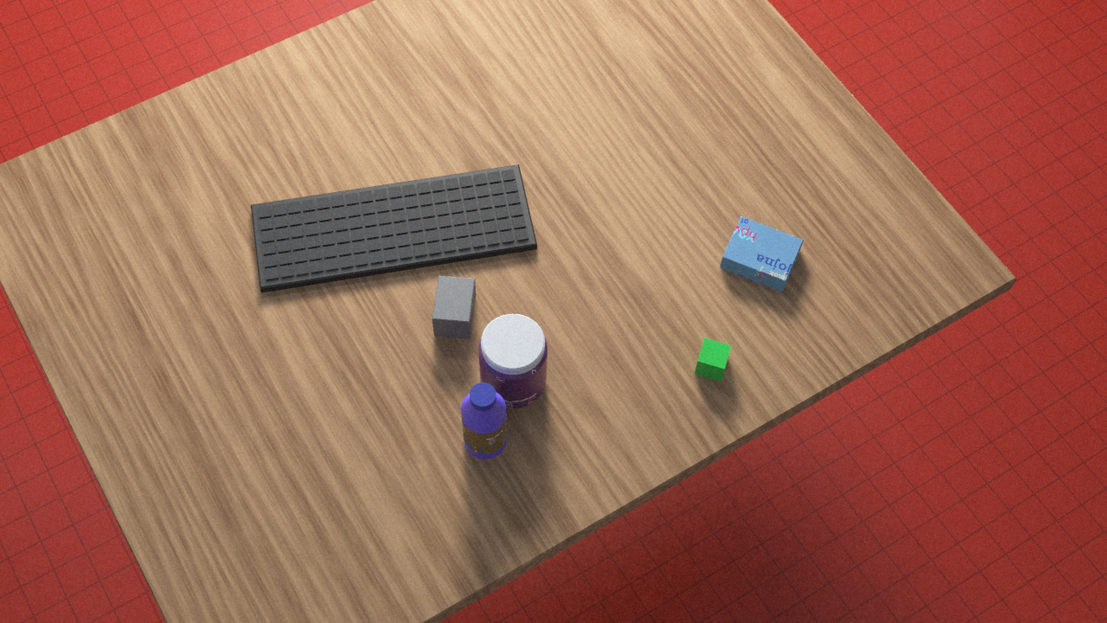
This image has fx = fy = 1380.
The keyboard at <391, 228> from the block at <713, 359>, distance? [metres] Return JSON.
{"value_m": 0.45}

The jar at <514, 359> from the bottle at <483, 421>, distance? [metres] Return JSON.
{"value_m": 0.08}

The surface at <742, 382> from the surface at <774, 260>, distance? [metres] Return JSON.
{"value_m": 0.17}

